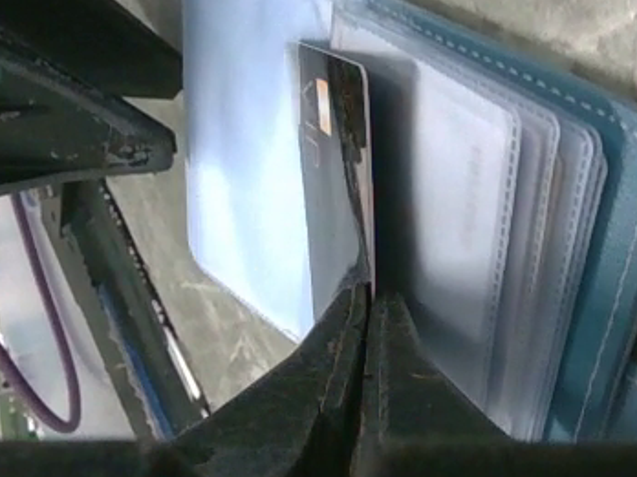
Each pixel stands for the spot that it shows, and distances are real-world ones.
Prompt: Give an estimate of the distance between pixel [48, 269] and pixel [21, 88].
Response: 13.6 inches.

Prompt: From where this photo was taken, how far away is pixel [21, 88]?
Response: 8.3 inches.

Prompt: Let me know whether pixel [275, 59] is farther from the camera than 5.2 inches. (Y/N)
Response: Y.

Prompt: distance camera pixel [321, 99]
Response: 6.4 inches.

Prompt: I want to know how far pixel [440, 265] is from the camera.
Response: 5.7 inches.

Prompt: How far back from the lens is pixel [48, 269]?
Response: 21.1 inches.

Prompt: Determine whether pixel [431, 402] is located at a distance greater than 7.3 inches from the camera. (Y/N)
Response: N.

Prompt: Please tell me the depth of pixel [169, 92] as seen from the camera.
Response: 9.8 inches.

